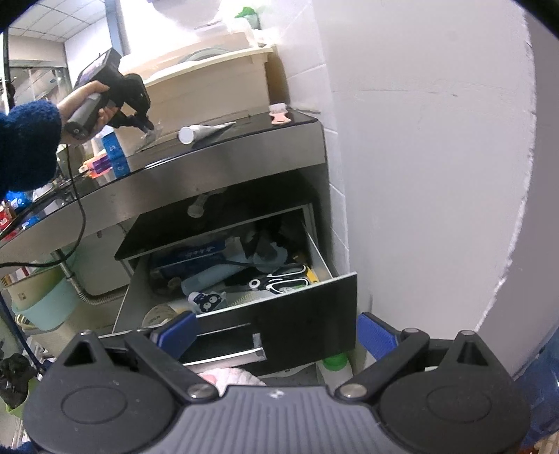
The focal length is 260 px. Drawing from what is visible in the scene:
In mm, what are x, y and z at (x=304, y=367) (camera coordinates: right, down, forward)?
(69, 312, 630)

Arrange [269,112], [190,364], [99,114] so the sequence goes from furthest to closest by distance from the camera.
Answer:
[269,112]
[190,364]
[99,114]

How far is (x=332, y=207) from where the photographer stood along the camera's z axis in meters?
0.438

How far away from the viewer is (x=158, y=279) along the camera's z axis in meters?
0.575

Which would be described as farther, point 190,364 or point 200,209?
point 200,209

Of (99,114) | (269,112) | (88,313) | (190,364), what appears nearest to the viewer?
(99,114)

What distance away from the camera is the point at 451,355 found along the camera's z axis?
0.067 meters

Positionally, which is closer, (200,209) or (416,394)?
(416,394)

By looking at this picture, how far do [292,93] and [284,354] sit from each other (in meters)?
0.470

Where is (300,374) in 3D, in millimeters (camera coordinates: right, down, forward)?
(60, 337, 637)

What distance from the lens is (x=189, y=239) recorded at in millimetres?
491

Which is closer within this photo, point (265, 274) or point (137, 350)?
point (137, 350)

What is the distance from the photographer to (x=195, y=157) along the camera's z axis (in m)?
0.338

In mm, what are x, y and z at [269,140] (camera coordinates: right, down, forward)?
(-13, -156, 352)

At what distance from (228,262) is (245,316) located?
0.703 feet

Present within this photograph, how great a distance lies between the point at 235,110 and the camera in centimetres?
44.0

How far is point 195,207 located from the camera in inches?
20.41

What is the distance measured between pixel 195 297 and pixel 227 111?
1.208 feet

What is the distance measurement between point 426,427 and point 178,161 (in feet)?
1.245

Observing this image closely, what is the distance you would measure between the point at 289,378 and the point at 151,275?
44.2 centimetres

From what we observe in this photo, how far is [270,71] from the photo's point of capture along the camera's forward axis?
49.6 cm

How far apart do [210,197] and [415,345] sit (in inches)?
22.89

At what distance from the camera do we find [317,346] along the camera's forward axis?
0.385m
